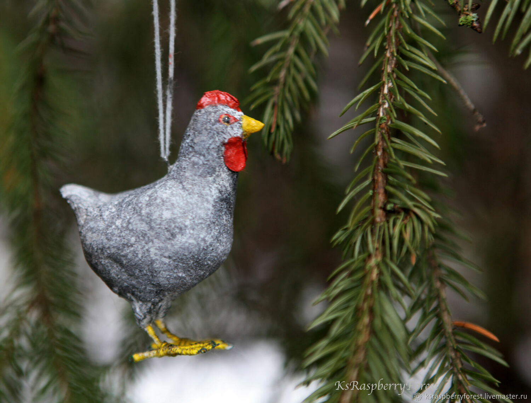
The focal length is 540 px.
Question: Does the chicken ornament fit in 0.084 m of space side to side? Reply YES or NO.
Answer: YES

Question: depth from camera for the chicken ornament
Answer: 0.167 m

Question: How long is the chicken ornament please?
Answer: 0.090 m

